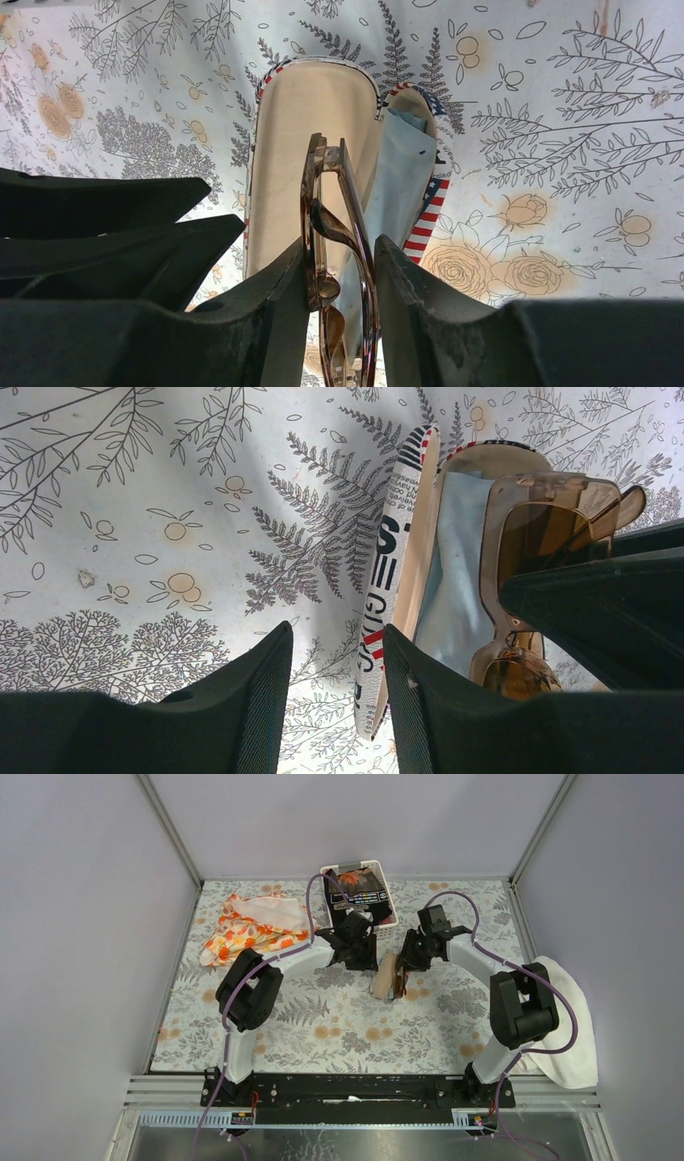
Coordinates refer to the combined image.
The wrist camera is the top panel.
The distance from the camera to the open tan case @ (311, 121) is 15.9cm.
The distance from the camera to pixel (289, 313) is 8.8cm.
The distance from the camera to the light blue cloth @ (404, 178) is 13.8cm.
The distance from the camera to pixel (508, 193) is 17.1cm.
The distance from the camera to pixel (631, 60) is 12.9cm.
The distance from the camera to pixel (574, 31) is 13.2cm.
